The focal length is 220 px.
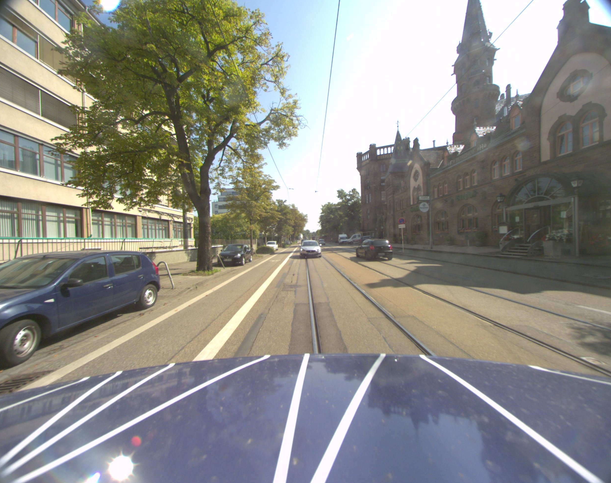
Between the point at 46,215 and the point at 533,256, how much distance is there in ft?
100

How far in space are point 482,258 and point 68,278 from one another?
59.1 feet

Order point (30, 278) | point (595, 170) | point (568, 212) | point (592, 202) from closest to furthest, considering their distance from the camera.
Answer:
1. point (30, 278)
2. point (592, 202)
3. point (595, 170)
4. point (568, 212)

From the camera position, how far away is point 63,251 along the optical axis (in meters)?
16.8

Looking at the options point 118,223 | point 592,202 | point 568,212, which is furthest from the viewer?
point 118,223

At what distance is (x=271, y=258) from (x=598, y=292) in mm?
18894

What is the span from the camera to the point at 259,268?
13552 millimetres

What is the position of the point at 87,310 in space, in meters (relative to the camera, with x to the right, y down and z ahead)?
(-4.00, 1.26, 4.17)

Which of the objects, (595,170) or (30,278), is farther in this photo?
(595,170)

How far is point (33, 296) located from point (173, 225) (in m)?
30.7

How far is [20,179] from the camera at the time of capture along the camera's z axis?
47.1 ft

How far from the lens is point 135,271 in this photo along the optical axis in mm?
5464

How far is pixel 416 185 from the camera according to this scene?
29.3 meters

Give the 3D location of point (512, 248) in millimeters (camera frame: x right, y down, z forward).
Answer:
(12175, 410, 13090)

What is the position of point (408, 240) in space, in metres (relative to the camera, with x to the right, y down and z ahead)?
(14.96, -0.14, 32.46)

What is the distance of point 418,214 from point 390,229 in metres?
10.5

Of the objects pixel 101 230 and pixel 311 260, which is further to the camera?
pixel 101 230

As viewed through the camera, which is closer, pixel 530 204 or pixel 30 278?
pixel 30 278

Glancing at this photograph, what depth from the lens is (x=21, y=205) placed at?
14.6 meters

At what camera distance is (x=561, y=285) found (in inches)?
290

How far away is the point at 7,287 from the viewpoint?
367 centimetres

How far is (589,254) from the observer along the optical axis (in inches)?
400

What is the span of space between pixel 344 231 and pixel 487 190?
56842 millimetres
